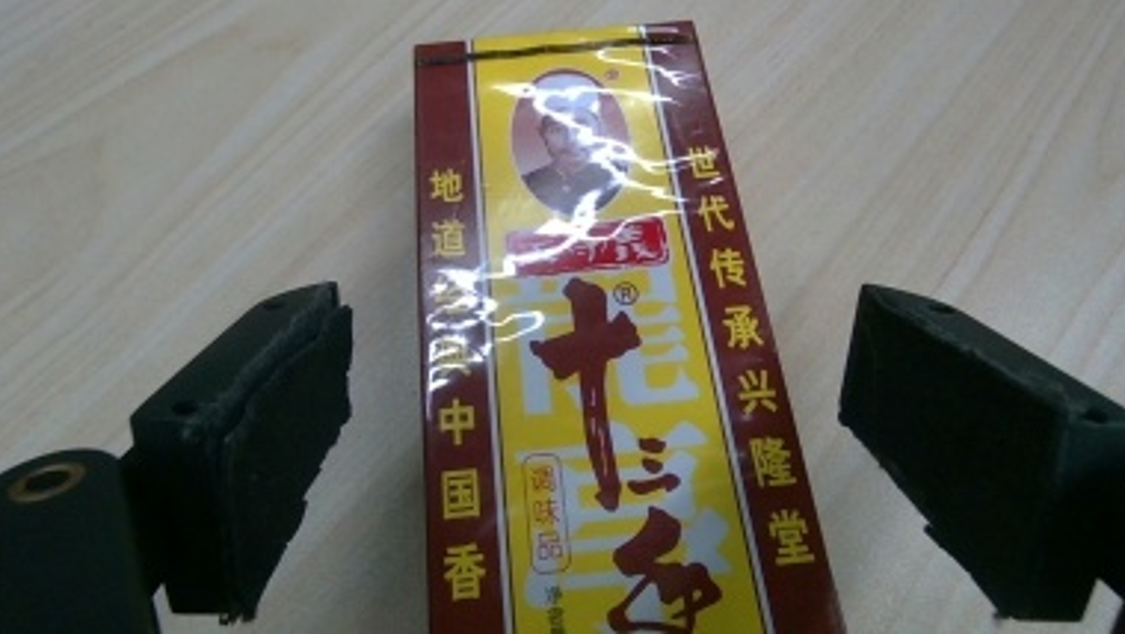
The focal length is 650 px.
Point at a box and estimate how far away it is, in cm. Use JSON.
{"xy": [623, 516], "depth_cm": 9.6}
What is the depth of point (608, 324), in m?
0.107
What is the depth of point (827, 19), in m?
0.166
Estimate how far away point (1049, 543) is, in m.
0.065
